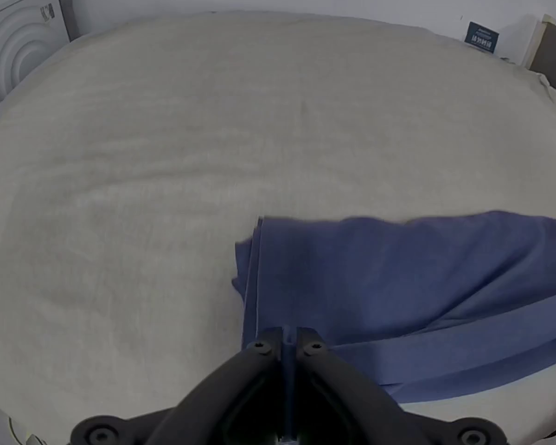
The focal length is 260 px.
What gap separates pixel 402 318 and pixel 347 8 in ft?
3.670

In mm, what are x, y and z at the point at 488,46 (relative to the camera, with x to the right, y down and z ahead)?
(956, -807, 755)

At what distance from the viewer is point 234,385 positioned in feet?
0.226

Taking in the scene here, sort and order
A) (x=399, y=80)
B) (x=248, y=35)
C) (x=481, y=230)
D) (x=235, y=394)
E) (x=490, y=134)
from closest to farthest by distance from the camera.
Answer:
(x=235, y=394)
(x=481, y=230)
(x=490, y=134)
(x=399, y=80)
(x=248, y=35)

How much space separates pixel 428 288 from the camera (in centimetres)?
16.7

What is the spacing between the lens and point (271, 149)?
25.7 cm

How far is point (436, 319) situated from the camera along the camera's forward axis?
15.7 centimetres

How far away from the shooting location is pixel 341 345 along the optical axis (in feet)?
0.479

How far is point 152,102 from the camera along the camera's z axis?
1.040 feet

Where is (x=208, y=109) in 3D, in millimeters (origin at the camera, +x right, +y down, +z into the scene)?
(-87, -140, 302)

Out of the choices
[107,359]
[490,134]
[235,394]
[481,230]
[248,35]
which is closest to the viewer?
[235,394]

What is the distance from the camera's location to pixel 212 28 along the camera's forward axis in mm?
562

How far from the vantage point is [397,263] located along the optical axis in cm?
17.6

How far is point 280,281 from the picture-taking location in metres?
0.167

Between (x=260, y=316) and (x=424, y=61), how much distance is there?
634 millimetres

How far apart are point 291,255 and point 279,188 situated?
0.073m

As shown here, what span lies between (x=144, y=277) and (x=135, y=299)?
0.71 inches

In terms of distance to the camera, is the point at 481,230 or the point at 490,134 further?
the point at 490,134

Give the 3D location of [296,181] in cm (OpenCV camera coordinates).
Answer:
(1.6, -3.7, 23.3)

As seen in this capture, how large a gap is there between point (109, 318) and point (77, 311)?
33 millimetres

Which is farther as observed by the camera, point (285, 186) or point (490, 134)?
point (490, 134)

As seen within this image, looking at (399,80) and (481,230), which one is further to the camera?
(399,80)

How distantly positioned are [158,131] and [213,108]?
2.92 inches
